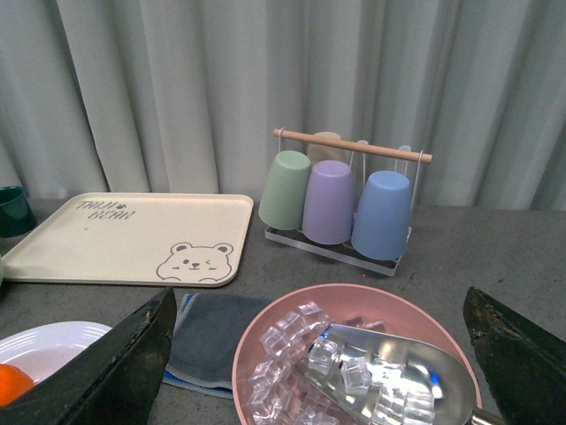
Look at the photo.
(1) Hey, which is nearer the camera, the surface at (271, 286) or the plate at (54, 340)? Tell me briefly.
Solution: The plate at (54, 340), I think.
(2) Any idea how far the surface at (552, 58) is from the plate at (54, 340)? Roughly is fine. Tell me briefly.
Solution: Best guess: 84 cm.
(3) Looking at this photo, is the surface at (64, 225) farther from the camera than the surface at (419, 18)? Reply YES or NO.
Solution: YES
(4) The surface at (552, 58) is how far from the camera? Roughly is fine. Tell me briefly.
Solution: Roughly 58 cm.
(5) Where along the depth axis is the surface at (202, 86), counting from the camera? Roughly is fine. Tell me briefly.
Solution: It's about 61 cm away.
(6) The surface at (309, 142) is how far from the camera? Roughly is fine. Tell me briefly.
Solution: Approximately 59 cm.
